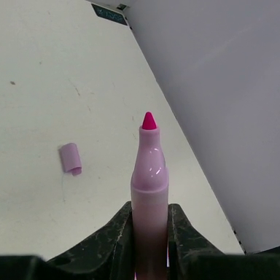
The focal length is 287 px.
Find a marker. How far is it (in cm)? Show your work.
Pixel: (149, 197)
Edges: (132, 215), (167, 215)
Size in the image = 167 - 132 = 35 px
Physical size ≈ 1.4 cm
Distance = focal length · physical size / size in the image = 287 · 1.4 / 35 = 11.5 cm
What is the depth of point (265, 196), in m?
0.706
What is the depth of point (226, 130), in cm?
71.5
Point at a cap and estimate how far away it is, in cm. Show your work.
Pixel: (70, 158)
Edges: (66, 143), (73, 174)
Size in the image = √((73 - 66)² + (174 - 143)²) = 32 px
Physical size ≈ 4.6 cm
Distance = focal length · physical size / size in the image = 287 · 4.6 / 32 = 41.3 cm
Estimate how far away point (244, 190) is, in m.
0.730
